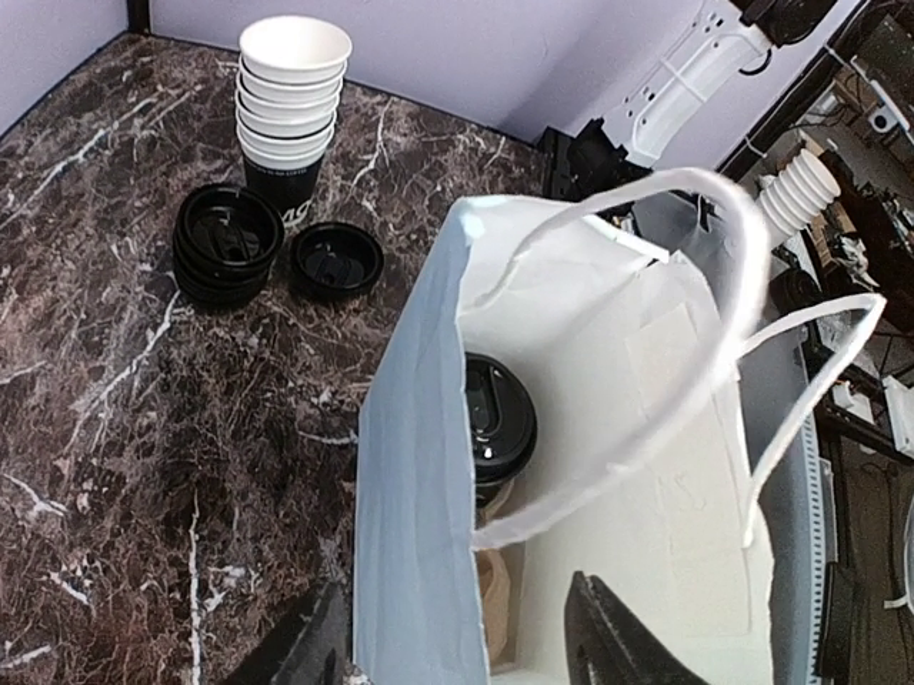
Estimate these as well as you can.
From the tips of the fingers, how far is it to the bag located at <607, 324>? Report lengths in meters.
0.208
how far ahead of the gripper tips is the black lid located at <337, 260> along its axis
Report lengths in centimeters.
39.1
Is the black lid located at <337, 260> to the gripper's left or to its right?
left
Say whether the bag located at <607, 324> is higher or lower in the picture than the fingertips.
higher
